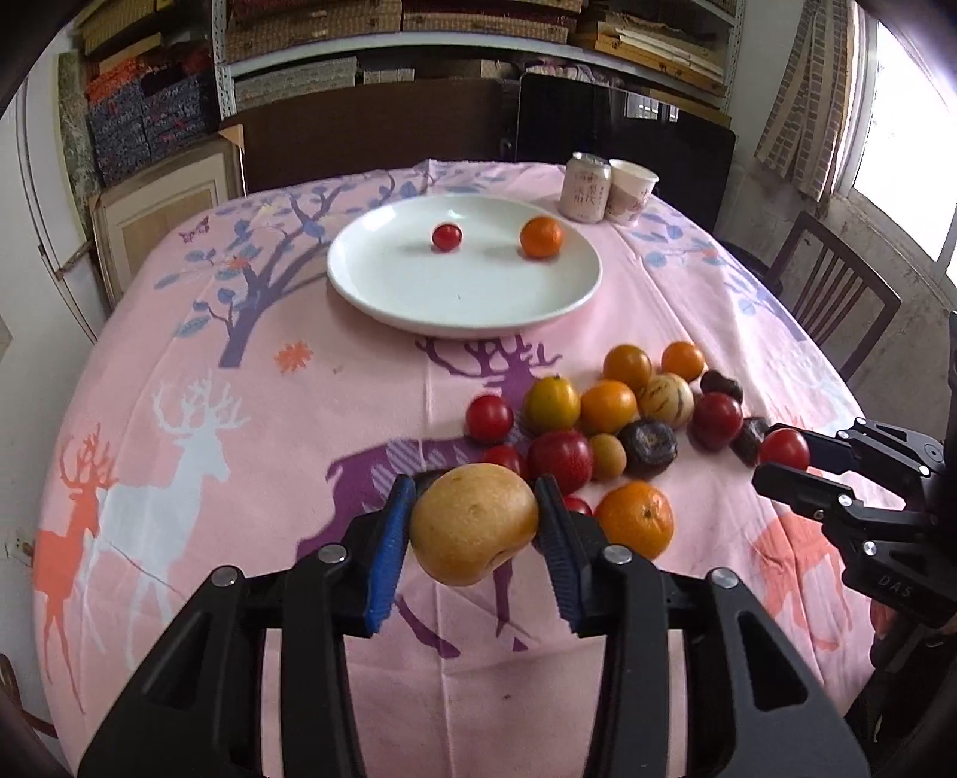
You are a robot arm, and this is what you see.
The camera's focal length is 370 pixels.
depth check: the dark purple fruit at x=712, y=382 vs the paper cup at x=633, y=182, which is farther
That's the paper cup.
For a two-finger grasp, how wide is the cherry tomato at x=490, y=419 in cm?
My estimate is 2.8cm.
